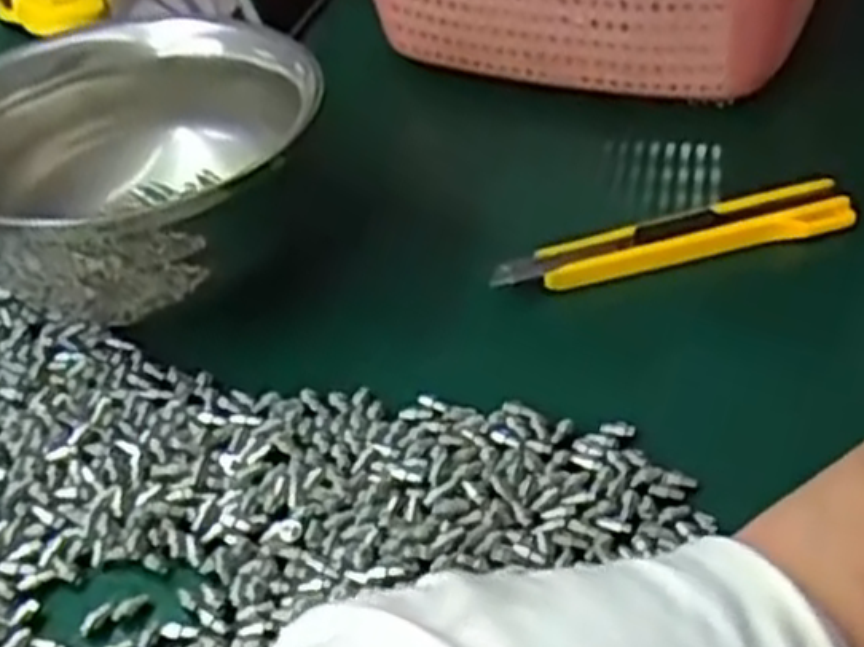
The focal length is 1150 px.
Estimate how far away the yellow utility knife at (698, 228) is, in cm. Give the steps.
Edges: (490, 279), (852, 200)
Physical span parallel to the image plane ≈ 13.0 cm
Span in pixels = √((852 − 490)² + (279 − 200)²) = 371 px
Depth = focal length × physical span / span in pixels = 1150 × 13.0 / 371 = 40.3 cm
